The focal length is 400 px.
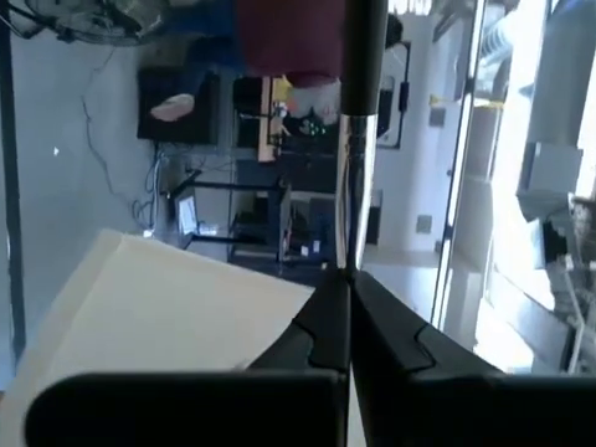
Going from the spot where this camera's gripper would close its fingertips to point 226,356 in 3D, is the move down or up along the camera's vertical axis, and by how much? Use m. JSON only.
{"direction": "down", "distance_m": 0.057}

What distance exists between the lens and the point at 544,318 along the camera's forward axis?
272.5cm

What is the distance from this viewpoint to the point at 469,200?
11.824 feet

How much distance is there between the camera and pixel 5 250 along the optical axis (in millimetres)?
1747

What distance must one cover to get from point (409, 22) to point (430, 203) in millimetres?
1638

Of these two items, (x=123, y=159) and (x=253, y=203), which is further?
(x=253, y=203)

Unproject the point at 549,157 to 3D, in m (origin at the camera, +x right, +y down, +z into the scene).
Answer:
(1.615, -0.426, 2.511)

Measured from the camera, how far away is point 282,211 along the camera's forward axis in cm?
315.1

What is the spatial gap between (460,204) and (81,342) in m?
3.888

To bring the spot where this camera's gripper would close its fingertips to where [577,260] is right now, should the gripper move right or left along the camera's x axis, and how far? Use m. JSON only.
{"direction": "right", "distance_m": 1.776}

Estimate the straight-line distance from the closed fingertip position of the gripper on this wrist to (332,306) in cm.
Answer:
2.8

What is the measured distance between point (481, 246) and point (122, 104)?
10.044 feet

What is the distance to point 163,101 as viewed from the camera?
2.690 metres

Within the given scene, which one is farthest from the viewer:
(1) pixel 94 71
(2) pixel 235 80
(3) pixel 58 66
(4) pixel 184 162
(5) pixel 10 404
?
(4) pixel 184 162

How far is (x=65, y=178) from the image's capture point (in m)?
2.073

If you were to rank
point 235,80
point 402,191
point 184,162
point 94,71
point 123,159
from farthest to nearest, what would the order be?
point 402,191
point 184,162
point 235,80
point 123,159
point 94,71

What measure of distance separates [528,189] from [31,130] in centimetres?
279.6

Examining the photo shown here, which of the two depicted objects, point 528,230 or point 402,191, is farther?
point 402,191

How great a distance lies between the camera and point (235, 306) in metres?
0.251

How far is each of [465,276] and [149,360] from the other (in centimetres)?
388.8

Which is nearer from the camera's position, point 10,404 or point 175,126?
point 10,404

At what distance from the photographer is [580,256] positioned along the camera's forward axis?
2.489 m

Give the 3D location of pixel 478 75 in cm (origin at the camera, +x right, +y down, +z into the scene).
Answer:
(153.4, -125.8, 333.9)

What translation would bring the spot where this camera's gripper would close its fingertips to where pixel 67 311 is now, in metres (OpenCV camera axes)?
(-0.134, 0.028, 0.105)

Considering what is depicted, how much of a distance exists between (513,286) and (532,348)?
478 millimetres

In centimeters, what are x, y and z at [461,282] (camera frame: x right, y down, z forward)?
(154.0, 55.5, 373.9)

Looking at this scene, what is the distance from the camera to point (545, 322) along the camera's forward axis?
2710 mm
